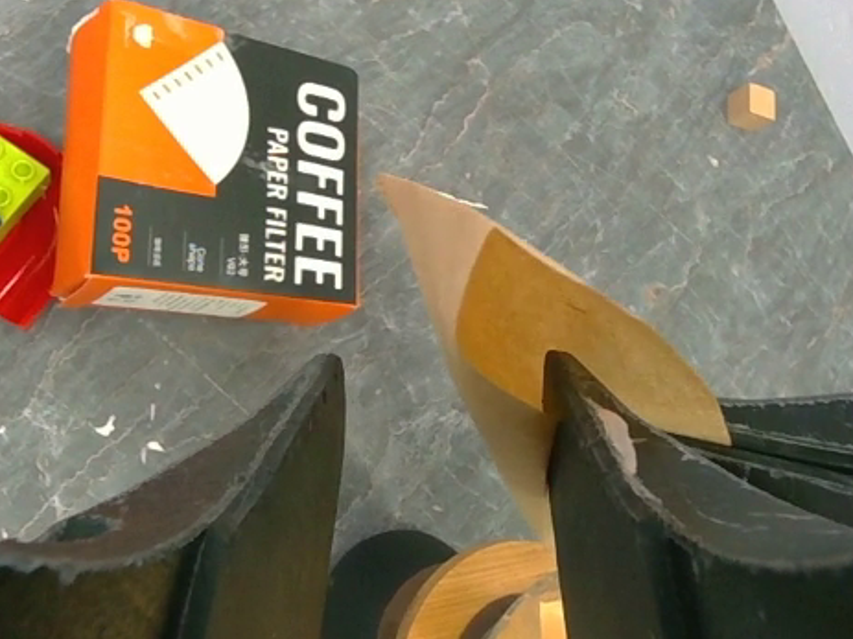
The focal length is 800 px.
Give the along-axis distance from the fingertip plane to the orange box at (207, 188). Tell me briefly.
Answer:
Approx. 0.184 meters.
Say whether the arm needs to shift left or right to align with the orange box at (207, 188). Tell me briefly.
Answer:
From what I can see, left.
